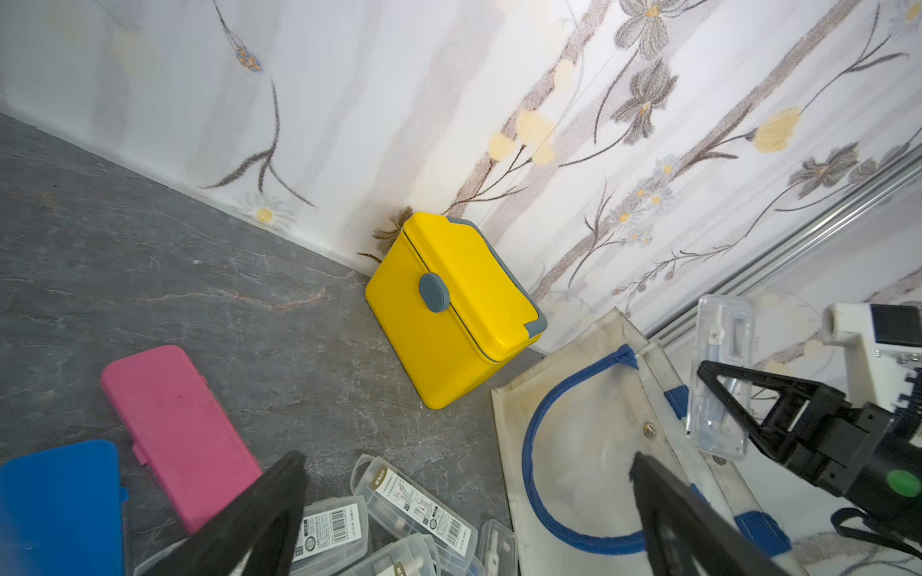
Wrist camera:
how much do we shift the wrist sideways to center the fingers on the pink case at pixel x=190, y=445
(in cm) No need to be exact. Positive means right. -21
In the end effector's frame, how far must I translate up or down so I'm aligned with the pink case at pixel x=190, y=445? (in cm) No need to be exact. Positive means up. -12
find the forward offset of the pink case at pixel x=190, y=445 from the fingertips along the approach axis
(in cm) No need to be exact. 10
